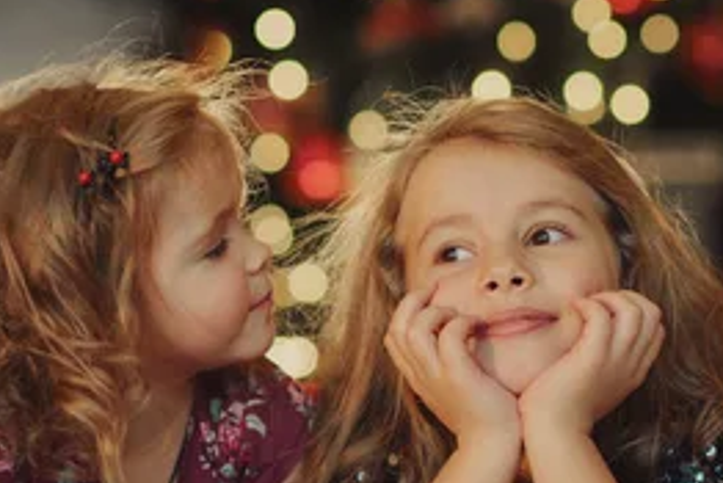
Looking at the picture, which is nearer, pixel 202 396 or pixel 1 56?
pixel 202 396

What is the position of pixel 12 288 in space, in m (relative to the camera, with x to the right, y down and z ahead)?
(-0.30, 0.04, 1.76)

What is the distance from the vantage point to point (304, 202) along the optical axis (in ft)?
15.5

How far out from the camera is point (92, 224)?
1.77 meters

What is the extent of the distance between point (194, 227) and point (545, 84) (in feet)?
9.79

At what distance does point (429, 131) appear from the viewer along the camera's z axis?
1.87m

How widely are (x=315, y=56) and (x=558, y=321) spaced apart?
303 centimetres

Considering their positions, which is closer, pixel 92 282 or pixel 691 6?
pixel 92 282

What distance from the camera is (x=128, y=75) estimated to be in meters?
1.99

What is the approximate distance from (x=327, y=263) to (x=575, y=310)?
0.40m

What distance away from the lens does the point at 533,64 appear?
4728 mm

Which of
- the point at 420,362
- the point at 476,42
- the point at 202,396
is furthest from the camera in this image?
the point at 476,42

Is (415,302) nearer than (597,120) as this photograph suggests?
Yes

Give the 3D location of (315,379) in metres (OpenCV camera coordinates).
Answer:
(-0.04, 0.13, 1.98)

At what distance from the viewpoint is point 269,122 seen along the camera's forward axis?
4742 mm

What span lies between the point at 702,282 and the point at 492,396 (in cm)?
31

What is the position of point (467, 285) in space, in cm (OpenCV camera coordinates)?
(9, 4, 169)

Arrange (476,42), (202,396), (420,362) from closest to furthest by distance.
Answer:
(420,362)
(202,396)
(476,42)

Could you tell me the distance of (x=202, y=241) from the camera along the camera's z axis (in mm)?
1806

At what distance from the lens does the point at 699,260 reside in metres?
1.86

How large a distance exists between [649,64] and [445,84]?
57 cm

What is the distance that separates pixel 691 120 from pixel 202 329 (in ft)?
11.5

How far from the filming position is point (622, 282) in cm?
182
